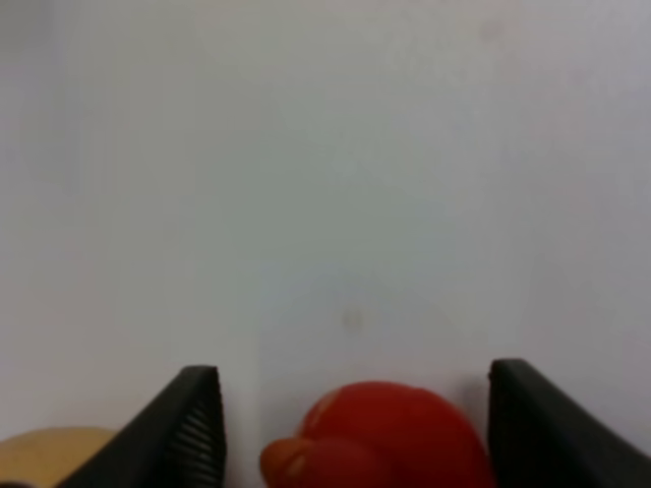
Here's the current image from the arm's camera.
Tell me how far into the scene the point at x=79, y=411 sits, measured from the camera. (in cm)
14.6 cm
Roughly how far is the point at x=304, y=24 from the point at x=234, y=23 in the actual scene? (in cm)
1.5 cm
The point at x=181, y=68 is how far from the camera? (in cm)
13.7 cm
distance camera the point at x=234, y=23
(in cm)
13.3 cm
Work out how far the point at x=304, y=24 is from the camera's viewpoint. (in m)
0.132 m
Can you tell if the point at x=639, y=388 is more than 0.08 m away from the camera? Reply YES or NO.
YES
